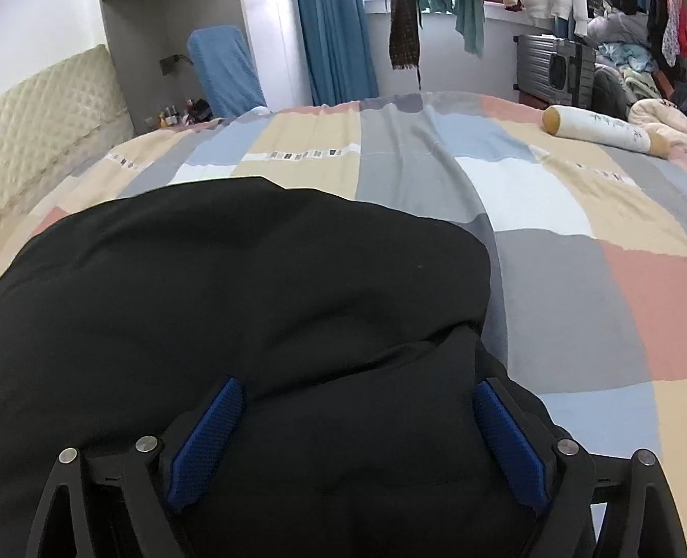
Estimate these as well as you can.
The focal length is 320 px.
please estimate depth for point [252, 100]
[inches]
approx. 42.4 inches
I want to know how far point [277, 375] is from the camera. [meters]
approx. 0.111 meters
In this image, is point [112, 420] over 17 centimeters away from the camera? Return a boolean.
false
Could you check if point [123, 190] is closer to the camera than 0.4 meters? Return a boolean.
false
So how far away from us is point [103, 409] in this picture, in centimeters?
approx. 9.0 centimeters
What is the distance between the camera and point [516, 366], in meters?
approx. 0.181 meters
